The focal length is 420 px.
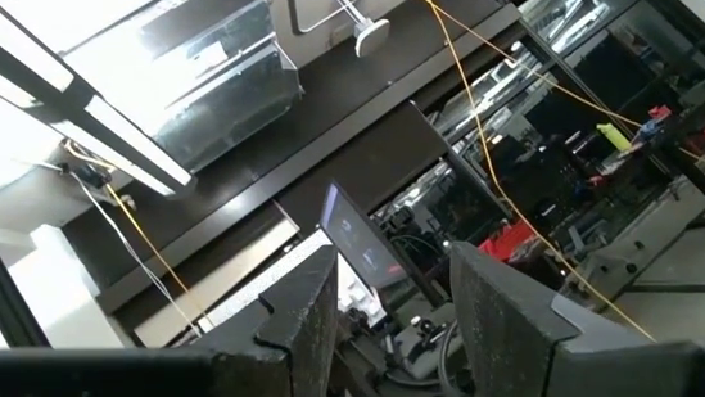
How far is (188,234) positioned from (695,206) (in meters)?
4.29

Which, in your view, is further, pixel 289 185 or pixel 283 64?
pixel 289 185

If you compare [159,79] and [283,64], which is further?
[283,64]

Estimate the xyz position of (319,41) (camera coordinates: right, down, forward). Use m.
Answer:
(-0.305, -1.439, 3.793)

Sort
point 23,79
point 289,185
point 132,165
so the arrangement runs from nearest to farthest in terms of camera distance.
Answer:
point 23,79 → point 132,165 → point 289,185

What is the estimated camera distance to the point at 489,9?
408.8 centimetres

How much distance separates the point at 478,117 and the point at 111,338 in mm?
3716

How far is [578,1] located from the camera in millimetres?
4163

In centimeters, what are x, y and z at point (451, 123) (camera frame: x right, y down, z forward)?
(96.2, -72.6, 403.0)

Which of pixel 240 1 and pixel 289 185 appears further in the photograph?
pixel 289 185

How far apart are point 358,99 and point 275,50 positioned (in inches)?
39.11

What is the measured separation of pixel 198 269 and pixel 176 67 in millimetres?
1697

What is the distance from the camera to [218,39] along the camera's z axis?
273.8 centimetres

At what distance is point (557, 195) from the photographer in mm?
2356

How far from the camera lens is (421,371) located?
1.01m

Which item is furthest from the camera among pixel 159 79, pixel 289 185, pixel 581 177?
pixel 289 185

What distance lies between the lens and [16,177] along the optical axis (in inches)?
111.59

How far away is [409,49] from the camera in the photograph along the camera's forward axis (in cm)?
398.7

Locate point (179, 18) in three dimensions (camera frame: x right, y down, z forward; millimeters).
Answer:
(-1009, -1048, 2401)

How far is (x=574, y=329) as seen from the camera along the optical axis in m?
0.06

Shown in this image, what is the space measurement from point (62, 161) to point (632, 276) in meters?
4.37

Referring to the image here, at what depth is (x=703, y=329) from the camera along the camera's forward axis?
2151mm

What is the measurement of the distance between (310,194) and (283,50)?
1227mm
